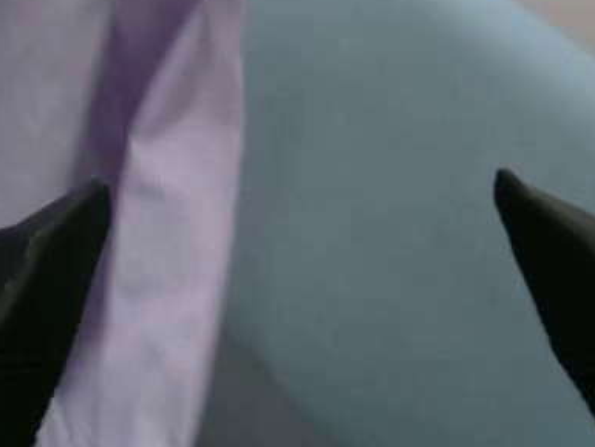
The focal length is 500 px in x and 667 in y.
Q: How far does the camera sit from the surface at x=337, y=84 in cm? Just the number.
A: 53.2
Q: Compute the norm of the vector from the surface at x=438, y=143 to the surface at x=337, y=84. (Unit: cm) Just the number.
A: 11.3
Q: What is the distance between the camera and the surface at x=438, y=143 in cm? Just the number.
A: 50.0
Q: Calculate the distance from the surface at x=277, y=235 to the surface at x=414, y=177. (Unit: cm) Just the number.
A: 16.2
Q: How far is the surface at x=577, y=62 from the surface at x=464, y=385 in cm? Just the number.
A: 25.6
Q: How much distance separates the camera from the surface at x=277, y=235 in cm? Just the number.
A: 57.5
